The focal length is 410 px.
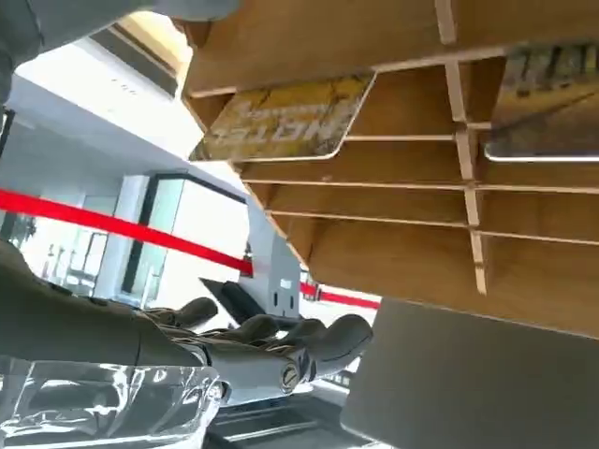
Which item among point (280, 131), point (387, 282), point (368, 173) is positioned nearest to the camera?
point (280, 131)

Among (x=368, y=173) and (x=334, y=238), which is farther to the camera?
(x=334, y=238)

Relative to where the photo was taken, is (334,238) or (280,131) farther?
(334,238)

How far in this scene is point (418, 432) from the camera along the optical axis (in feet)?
0.853

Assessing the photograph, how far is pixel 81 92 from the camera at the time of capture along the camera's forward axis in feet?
1.015

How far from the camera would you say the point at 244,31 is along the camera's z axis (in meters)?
0.157

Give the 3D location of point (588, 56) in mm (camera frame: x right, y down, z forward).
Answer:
(65, -38, 97)

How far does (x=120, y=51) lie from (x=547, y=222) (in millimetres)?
269

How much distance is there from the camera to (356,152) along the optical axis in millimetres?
174

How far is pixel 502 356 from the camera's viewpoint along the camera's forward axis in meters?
0.273

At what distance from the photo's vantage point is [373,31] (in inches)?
4.96

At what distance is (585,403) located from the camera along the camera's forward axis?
0.241 m

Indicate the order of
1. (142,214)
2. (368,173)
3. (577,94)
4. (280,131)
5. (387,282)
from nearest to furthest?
(577,94)
(280,131)
(368,173)
(387,282)
(142,214)

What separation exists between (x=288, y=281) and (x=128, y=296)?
2652 millimetres

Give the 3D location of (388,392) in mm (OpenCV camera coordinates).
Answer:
(61, 116, 283)

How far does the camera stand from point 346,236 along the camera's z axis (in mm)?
252

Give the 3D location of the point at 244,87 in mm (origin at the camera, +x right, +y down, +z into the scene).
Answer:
(-20, -50, 148)

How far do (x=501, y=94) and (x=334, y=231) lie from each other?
0.539ft

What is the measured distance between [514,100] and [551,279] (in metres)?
0.133

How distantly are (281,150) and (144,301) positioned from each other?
3805 mm

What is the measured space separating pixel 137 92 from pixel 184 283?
3.739 m

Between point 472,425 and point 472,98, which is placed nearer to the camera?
point 472,98

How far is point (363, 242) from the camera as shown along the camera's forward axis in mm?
246
